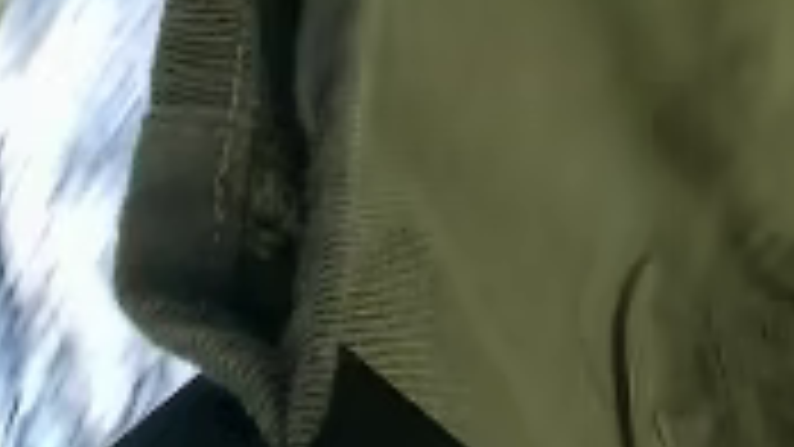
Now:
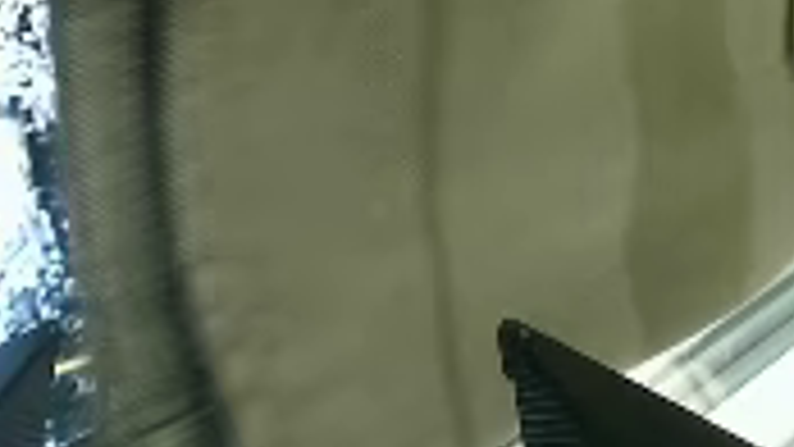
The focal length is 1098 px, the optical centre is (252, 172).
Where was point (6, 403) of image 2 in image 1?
on the gripper
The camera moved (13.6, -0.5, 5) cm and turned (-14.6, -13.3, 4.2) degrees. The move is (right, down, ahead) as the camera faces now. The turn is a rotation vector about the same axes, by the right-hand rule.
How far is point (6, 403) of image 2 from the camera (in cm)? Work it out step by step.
In image 1: it moves with the camera, so can't triangulate
Depth by eye ≈ 12.9 cm
